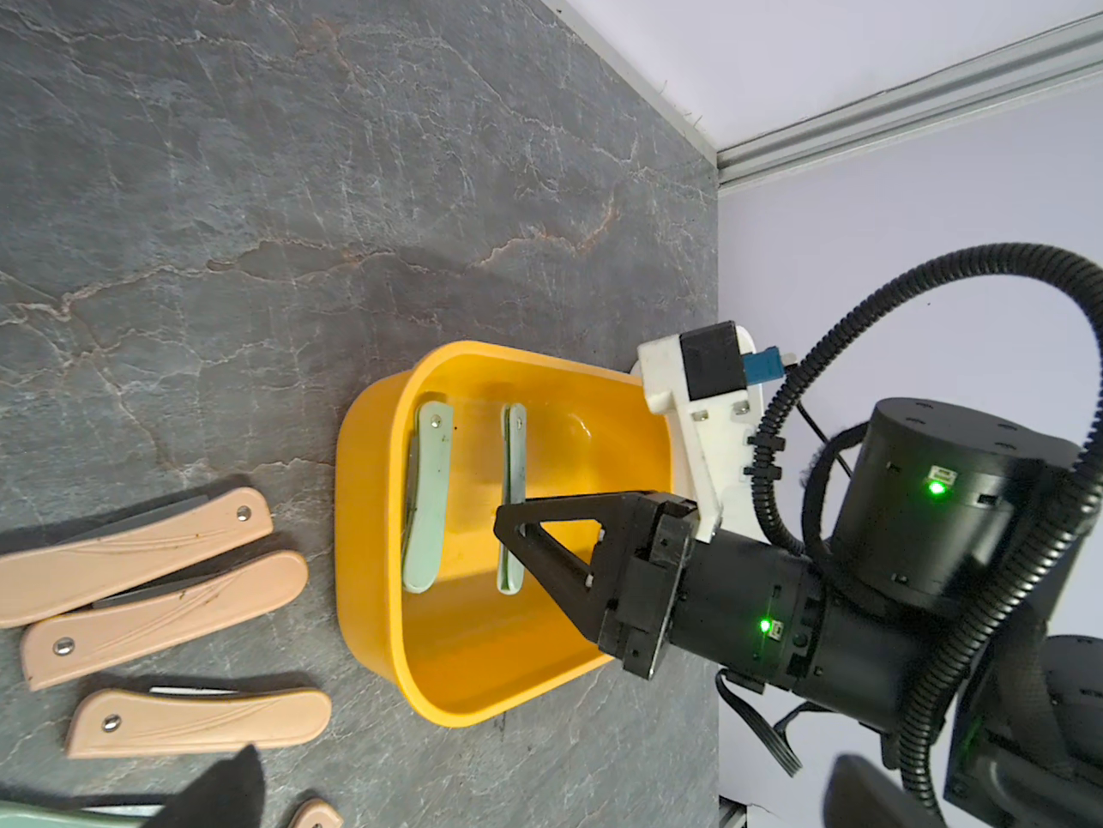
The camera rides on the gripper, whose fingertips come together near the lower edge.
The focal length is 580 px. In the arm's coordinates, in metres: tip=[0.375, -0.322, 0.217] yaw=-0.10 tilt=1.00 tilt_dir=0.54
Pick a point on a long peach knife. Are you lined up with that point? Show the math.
Long peach knife: at (17, 588)
Going straight down, the gripper lands at: (132, 635)
Gap right in the picture ≈ -0.033 m
Gap up in the picture ≈ 0.020 m
Picture right, in the arm's axes = (cos(yaw), sin(yaw)) = (cos(-0.10), sin(-0.10)) = (0.995, -0.100)
Picture up, in the arm's axes = (-sin(yaw), cos(yaw)) = (0.100, 0.995)
Move = gap right × picture right + gap up × picture up = -0.033 × (0.995, -0.100) + 0.020 × (0.100, 0.995) = (-0.031, 0.023) m
Target = tip + move = (0.375, -0.322) + (-0.031, 0.023) = (0.344, -0.299) m
Distance to move = √((-0.031)² + 0.023²) = 0.039 m
Lined up (within 0.02 m)? 0.039 ≥ 0.02, so no
